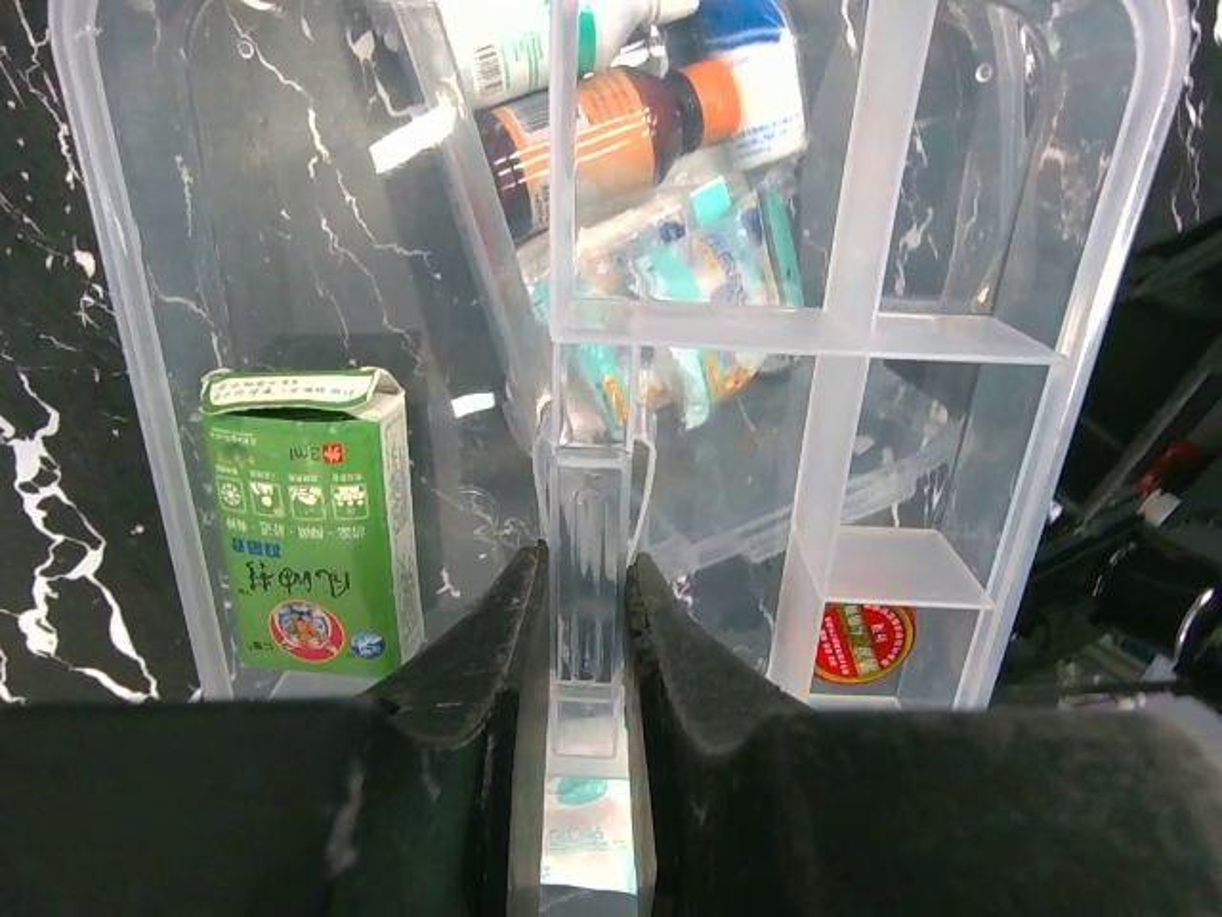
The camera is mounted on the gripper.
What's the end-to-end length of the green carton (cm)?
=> 7 centimetres
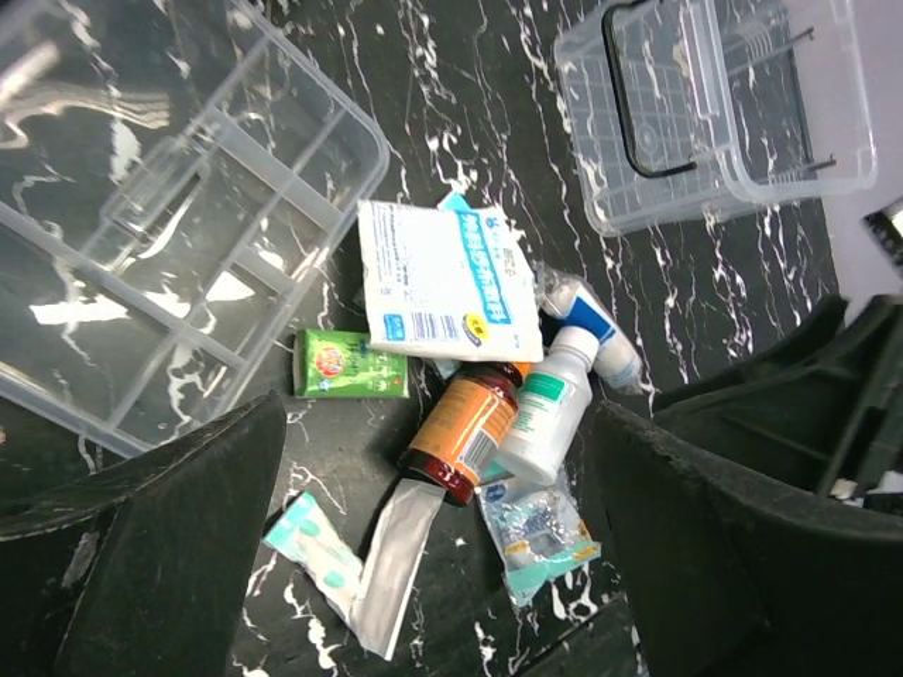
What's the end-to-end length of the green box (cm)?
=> 6 centimetres
